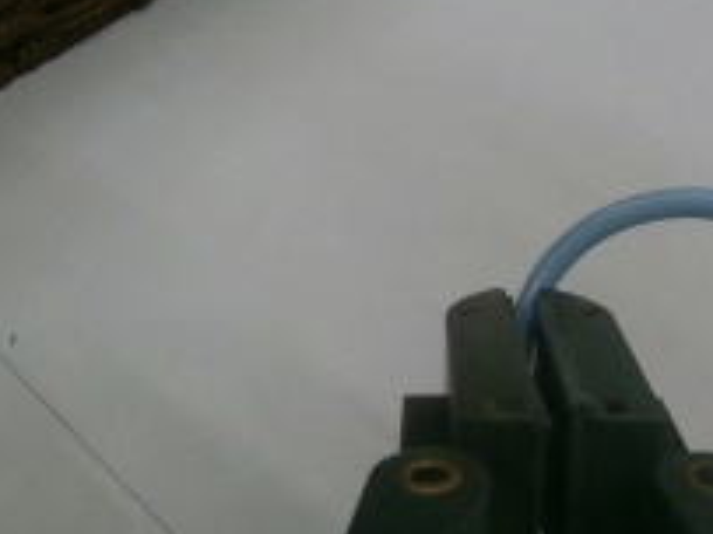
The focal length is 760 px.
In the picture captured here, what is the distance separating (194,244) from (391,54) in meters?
0.10

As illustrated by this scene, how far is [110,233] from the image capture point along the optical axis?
24.4 centimetres

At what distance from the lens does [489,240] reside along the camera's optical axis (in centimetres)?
22.7

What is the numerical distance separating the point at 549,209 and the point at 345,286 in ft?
0.22

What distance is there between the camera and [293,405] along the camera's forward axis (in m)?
0.21

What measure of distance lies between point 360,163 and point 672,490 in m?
0.19

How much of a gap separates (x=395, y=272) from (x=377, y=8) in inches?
4.53

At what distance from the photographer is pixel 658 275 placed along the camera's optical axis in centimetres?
21.4

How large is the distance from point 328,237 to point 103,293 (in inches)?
2.64

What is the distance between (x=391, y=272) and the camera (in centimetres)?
22.5

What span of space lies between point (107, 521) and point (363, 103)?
0.15 m

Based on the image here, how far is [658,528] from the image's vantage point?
2.64 inches

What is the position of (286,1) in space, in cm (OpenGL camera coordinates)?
(-2.5, 9.8, -29.5)

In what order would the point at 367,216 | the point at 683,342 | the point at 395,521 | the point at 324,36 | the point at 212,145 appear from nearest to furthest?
the point at 395,521 < the point at 683,342 < the point at 367,216 < the point at 212,145 < the point at 324,36

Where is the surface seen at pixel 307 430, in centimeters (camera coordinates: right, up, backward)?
(-1.2, -4.3, -20.1)

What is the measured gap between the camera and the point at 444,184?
241 millimetres

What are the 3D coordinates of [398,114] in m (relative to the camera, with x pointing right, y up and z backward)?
(0.015, 0.051, -0.259)

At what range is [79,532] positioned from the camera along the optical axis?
194 mm

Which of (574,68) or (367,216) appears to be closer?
(367,216)

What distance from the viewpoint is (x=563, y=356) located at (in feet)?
0.29

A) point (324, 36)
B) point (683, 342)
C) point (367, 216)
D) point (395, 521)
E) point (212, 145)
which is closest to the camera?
point (395, 521)

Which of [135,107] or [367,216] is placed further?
[135,107]

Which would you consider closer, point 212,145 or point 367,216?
point 367,216
